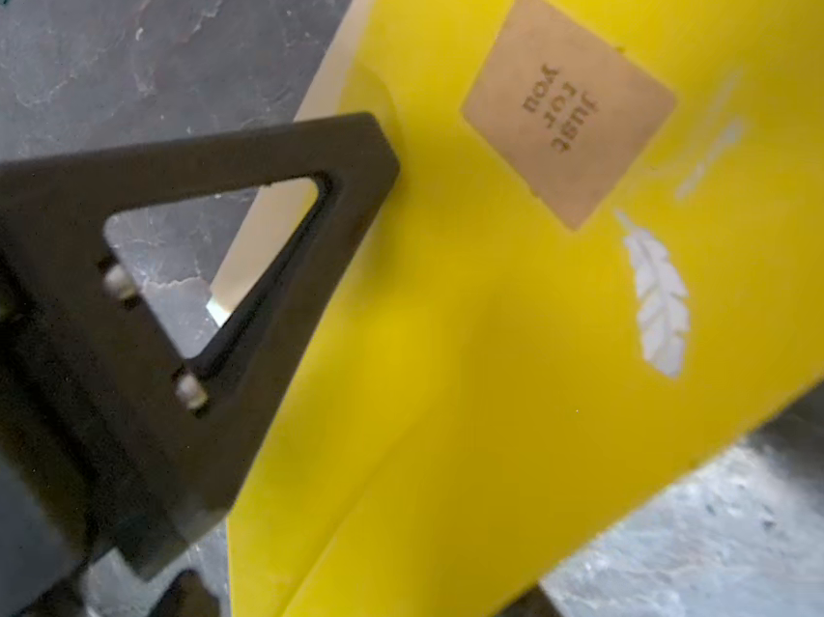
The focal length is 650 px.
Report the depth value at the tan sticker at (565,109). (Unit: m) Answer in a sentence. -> The tan sticker at (565,109) lies at roughly 0.112 meters from the camera.
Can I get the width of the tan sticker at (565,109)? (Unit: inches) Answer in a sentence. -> The real width of the tan sticker at (565,109) is roughly 1.2 inches.
